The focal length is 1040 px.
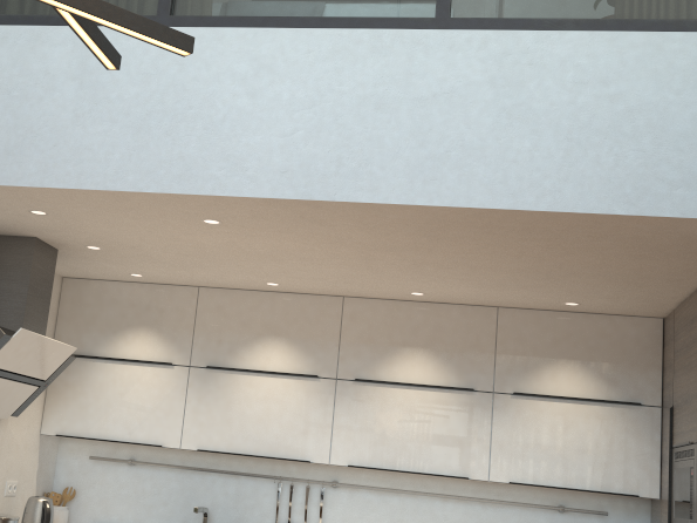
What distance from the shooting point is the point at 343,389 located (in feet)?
19.2

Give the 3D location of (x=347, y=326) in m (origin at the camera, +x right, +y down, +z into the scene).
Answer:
(-0.01, 0.37, 5.93)

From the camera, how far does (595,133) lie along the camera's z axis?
386 centimetres

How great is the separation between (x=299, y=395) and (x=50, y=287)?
153cm

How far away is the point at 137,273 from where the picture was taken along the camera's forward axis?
585 cm

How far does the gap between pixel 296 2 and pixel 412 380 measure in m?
2.44

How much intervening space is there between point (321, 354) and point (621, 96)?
8.50ft

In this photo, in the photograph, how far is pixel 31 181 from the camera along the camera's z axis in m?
4.09

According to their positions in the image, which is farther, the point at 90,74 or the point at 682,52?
the point at 90,74

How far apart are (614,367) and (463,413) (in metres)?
0.83

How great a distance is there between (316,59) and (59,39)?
3.59 feet

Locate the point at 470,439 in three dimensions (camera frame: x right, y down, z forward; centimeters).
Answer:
(65, 96, 573)

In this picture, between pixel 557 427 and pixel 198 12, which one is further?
pixel 557 427

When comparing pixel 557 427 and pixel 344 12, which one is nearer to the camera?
pixel 344 12

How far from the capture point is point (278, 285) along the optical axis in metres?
5.81

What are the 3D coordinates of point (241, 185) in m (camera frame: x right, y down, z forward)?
(-0.41, -0.29, 3.98)

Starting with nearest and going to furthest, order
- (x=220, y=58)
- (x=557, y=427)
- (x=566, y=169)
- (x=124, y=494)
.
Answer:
1. (x=566, y=169)
2. (x=220, y=58)
3. (x=557, y=427)
4. (x=124, y=494)

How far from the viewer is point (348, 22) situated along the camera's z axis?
4092 millimetres

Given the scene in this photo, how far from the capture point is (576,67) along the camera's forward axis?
393 centimetres

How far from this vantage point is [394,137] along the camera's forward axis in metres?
3.95

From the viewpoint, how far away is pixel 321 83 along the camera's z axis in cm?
403

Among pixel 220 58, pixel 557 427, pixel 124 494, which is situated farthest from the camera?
pixel 124 494

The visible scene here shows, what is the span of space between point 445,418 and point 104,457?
2074mm
